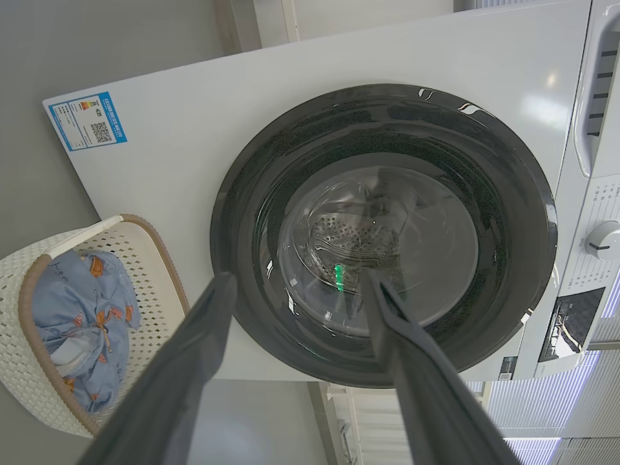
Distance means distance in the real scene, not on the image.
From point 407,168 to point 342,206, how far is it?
0.367 ft

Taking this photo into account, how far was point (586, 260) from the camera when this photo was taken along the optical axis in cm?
43.3

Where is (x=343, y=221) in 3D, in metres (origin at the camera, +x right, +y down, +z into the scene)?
(0.052, -0.016, 0.499)

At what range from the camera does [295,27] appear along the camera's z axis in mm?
873

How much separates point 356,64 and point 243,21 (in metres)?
0.721

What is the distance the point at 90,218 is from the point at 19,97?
19.5 centimetres

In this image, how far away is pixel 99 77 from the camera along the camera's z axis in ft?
1.809

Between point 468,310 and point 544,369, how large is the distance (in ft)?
0.726

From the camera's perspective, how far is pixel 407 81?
35.4 centimetres

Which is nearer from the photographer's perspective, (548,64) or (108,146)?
(548,64)

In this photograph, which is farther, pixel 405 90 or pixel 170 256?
pixel 170 256

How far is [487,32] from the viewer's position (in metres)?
0.323

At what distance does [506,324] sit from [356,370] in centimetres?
23.9

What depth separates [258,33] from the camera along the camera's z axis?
0.896 meters

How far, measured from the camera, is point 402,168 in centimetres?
42.0

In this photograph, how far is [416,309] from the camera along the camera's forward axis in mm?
511

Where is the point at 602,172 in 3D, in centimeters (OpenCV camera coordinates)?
(34.7, -7.1, 37.1)

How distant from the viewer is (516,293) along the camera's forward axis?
444 millimetres

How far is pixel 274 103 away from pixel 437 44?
0.190 m

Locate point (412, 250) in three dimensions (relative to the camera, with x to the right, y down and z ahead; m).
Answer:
(0.157, 0.029, 0.497)
